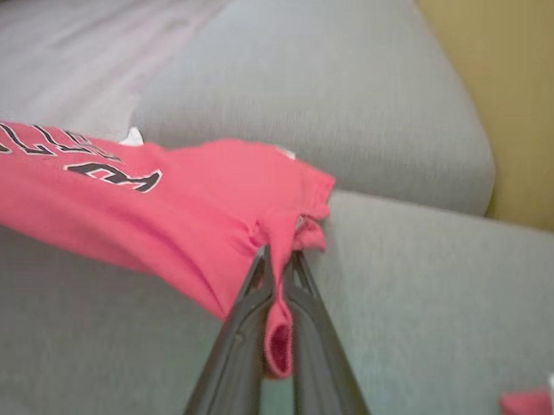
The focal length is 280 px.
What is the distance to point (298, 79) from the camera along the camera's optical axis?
18.16 inches

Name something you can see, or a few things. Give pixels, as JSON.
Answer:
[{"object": "garment", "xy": [136, 196]}]

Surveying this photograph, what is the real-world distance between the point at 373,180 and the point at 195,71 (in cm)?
33.5

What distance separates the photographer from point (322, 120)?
0.406 meters

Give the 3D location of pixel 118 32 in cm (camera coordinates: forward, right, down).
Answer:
(156.1, -84.7, -93.7)

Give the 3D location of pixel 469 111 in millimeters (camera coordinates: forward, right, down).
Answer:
(464, 309, -154)

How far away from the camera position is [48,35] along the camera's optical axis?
5.026 feet

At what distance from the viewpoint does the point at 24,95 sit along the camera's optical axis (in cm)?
111.6

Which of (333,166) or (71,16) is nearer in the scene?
(333,166)

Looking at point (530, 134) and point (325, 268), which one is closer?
point (325, 268)

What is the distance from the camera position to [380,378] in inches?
6.08

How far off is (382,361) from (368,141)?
29.7 cm

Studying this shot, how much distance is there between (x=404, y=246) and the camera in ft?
0.770

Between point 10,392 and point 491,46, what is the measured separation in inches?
32.12

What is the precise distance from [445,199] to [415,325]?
266 millimetres

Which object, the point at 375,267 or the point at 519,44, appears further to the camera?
the point at 519,44

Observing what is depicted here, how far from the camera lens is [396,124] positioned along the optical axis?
1.334 feet

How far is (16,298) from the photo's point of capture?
0.569 feet
